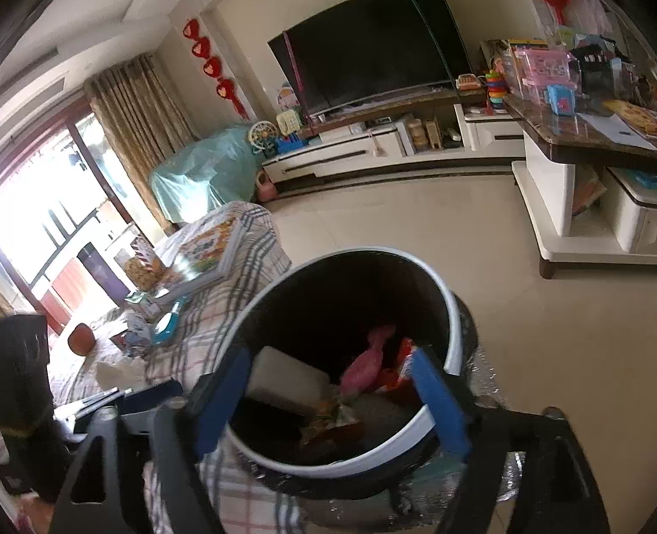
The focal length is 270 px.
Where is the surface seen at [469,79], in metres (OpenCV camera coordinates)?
(0.721, -0.973, 0.969)

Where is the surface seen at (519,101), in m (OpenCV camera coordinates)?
(0.681, -0.602, 0.624)

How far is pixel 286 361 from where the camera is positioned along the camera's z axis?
0.236 metres

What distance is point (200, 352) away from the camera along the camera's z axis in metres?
0.241

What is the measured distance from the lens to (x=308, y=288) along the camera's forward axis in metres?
0.264

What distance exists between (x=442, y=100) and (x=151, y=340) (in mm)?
1495

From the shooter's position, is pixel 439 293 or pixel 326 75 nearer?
pixel 439 293

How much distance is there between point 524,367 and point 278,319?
59.8 centimetres

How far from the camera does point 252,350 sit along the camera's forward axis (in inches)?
9.29

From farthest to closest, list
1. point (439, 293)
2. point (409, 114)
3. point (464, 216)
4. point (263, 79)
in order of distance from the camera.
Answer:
point (263, 79) > point (409, 114) > point (464, 216) > point (439, 293)

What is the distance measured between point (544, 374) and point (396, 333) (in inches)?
20.27

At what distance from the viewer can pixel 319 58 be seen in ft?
4.174

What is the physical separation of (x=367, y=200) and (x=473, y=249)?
725 millimetres

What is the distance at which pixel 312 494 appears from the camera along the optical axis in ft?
0.363

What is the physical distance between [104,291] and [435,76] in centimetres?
168.7

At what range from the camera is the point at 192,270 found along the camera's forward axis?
1.272 feet

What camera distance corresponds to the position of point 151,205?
2007 millimetres

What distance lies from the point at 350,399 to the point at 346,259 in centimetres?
12.7

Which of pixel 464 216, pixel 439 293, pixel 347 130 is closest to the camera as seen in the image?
pixel 439 293

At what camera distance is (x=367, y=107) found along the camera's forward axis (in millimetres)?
1382

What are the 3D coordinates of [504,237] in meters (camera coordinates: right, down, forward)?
(0.643, -0.113, 0.816)

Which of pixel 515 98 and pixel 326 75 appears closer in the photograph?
pixel 515 98

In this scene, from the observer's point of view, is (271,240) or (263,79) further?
(263,79)
